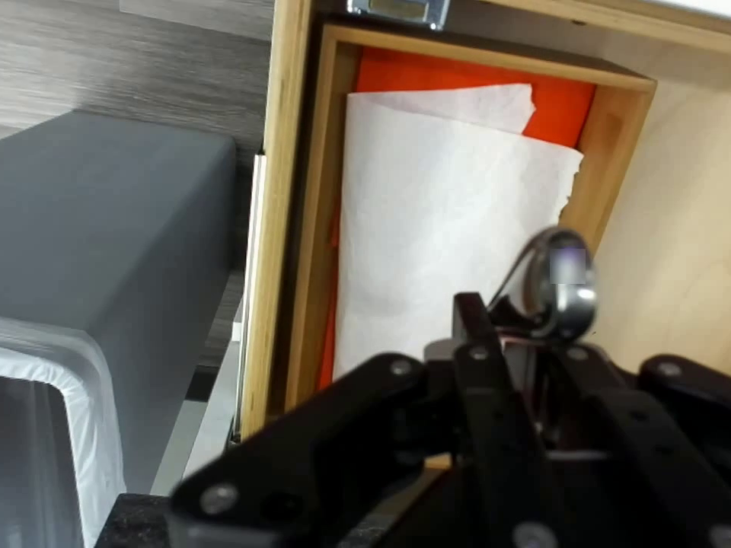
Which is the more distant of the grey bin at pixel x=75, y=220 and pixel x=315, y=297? The grey bin at pixel x=75, y=220 sits farther back.
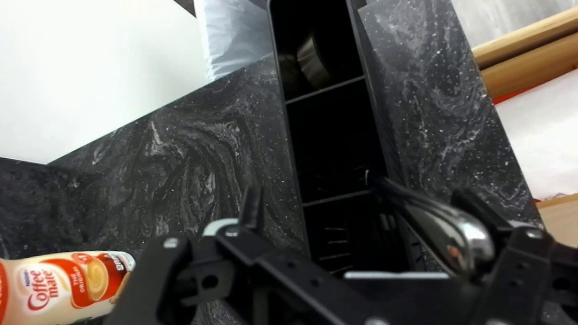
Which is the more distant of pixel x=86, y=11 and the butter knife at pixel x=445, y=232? Pixel x=86, y=11 sits farther back.
